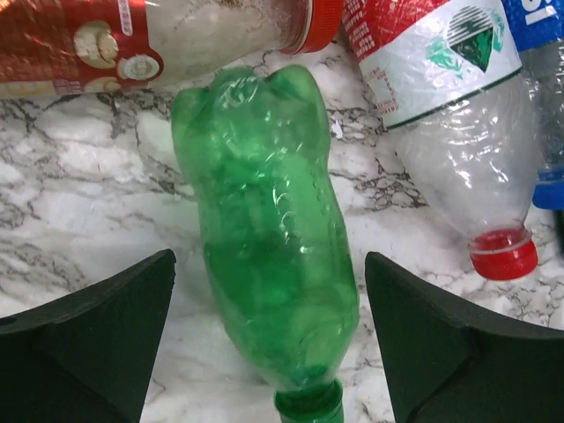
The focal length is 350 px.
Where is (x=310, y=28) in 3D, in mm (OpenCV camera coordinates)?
(10, -76, 139)

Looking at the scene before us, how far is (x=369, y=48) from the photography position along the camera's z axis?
160 mm

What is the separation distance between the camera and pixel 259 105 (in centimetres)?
11.7

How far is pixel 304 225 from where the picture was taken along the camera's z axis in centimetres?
11.7

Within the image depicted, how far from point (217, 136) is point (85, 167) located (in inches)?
2.90

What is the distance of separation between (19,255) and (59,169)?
39 mm

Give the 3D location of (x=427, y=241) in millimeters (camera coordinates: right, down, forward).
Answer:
(90, 16, 216)

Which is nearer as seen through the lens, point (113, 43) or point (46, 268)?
point (113, 43)

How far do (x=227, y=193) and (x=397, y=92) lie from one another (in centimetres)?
9.8

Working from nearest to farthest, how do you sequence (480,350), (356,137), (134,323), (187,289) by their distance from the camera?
(480,350) < (134,323) < (187,289) < (356,137)

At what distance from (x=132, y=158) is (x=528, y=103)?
7.53 inches

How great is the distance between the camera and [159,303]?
0.423 feet

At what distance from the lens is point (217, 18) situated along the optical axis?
0.125 m

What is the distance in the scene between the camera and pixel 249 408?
0.183 metres

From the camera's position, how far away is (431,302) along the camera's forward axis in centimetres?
9.0

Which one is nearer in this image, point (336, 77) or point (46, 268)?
point (46, 268)

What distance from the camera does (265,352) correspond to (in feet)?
0.418

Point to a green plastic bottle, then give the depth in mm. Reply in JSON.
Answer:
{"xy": [274, 256], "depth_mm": 119}
